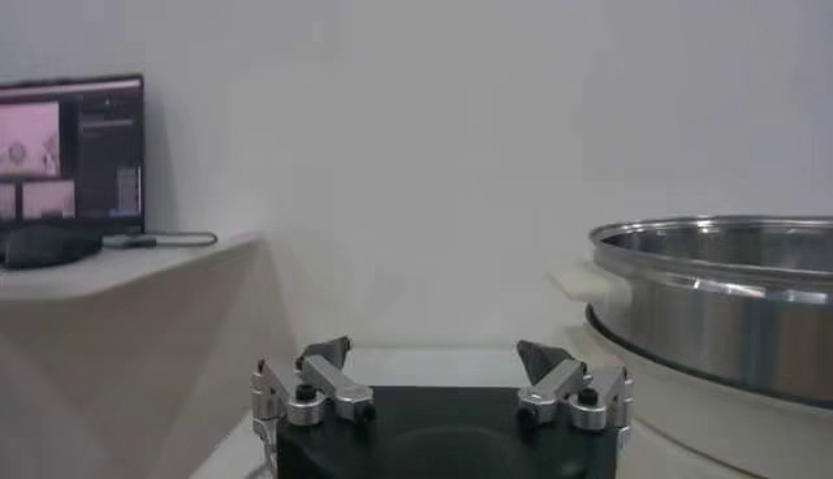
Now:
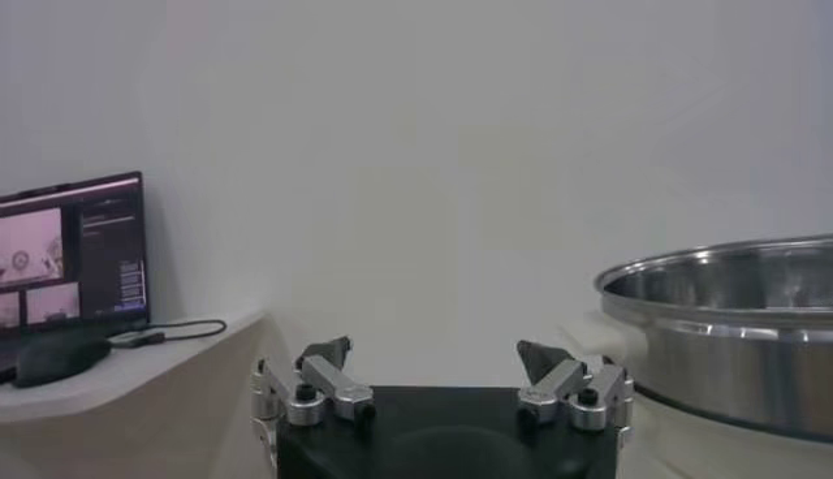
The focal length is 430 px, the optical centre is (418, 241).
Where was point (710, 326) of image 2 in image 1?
[698, 280]
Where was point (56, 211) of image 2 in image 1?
[54, 105]
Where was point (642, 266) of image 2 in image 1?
[640, 227]
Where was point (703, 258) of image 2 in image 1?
[704, 227]
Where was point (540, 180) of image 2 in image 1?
[553, 131]
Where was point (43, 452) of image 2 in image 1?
[38, 343]
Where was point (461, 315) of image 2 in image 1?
[453, 259]
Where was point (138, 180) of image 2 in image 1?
[140, 83]
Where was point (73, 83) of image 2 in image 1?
out of view
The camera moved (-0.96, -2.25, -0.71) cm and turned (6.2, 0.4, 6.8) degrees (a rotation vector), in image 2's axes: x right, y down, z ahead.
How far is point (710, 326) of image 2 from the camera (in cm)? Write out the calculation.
In image 1: (698, 280)
Lens distortion: small
Corrected for the turn = (698, 280) rotated by (-6.2, -0.4, -6.8) degrees = (702, 293)
Disparity in y = 293 - 326 = -33 px
Pixels from centre = 293 - 241 = 52 px
Depth = (focal length * move down - pixels from centre * move ahead) / disparity = (430 * (-2.25) - 52 * (-0.71)) / (-33) = (-967.5 - (-36.92)) / (-33) = -930.58 / (-33) = 28.2 cm
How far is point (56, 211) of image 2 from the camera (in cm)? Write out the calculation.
In image 1: (54, 105)
Lens distortion: small
Corrected for the turn = (54, 105) rotated by (-6.2, -0.4, -6.8) degrees = (46, 197)
Disparity in y = 197 - 211 = -14 px
Pixels from centre = 197 - 241 = -44 px
Depth = (focal length * move down - pixels from centre * move ahead) / disparity = (430 * (-2.25) - (-44) * (-0.71)) / (-14) = (-967.5 - 31.24) / (-14) = -998.74 / (-14) = 71.3 cm
